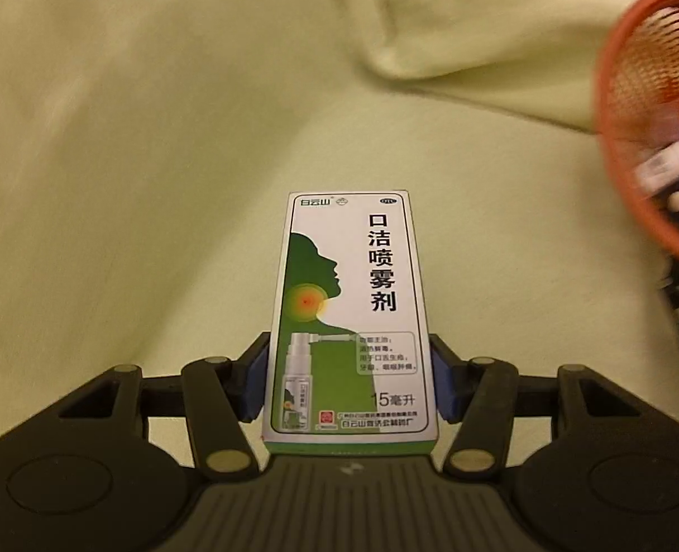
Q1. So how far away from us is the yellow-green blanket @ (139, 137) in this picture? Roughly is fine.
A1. 25 cm.

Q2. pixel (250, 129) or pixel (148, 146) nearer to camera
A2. Pixel (148, 146).

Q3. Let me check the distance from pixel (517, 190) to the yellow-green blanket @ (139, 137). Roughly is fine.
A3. 34 cm.

